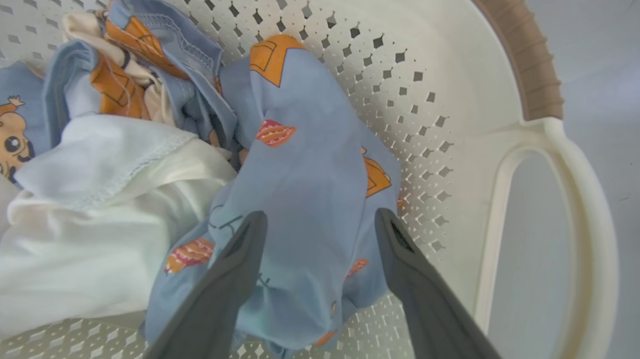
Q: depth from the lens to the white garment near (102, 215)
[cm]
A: Looks like 11.5 centimetres.
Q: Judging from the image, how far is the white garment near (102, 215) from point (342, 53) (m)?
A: They're about 0.127 metres apart.
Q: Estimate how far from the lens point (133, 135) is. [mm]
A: The camera is 119 millimetres from point (133, 135).
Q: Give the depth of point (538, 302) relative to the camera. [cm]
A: Depth: 24.2 centimetres.
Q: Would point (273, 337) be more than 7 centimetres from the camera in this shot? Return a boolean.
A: True
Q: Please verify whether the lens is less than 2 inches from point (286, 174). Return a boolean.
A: False
